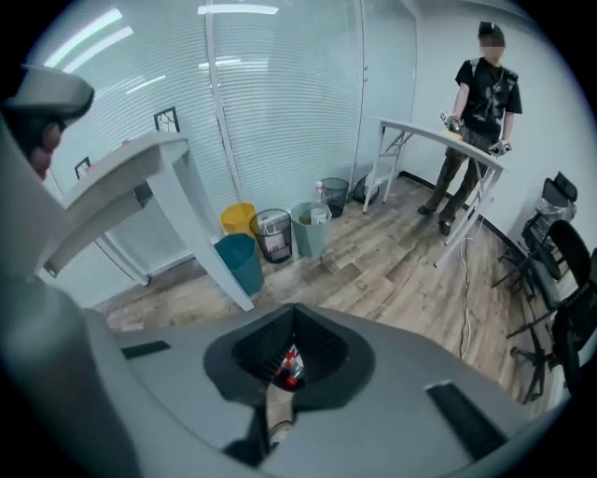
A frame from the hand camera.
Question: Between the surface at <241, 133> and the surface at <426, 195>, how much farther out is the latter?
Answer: 793 millimeters

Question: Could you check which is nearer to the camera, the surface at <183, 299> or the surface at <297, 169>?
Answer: the surface at <183, 299>

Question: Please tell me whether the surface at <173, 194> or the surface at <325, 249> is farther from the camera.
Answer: the surface at <325, 249>

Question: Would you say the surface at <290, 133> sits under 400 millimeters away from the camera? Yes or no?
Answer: no

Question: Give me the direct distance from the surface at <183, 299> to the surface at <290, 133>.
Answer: 1216 millimeters

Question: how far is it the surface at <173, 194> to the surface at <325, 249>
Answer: 822 millimeters

